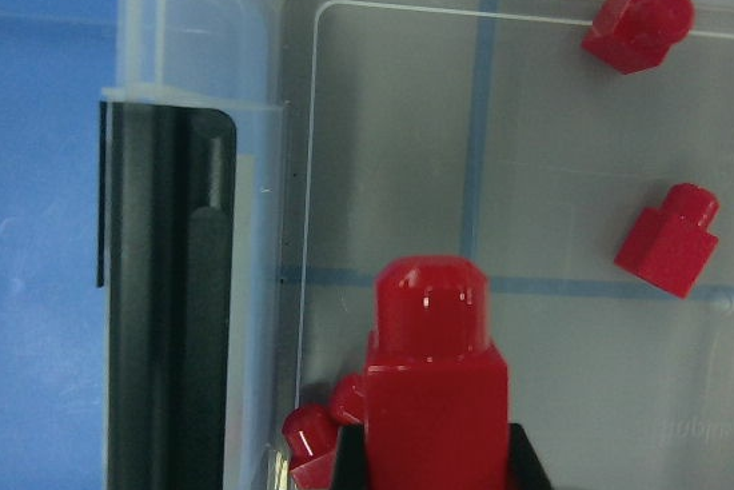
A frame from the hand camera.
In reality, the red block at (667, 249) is 4 centimetres wide.
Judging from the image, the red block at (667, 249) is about 6 centimetres long.
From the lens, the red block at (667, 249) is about 32 centimetres away.
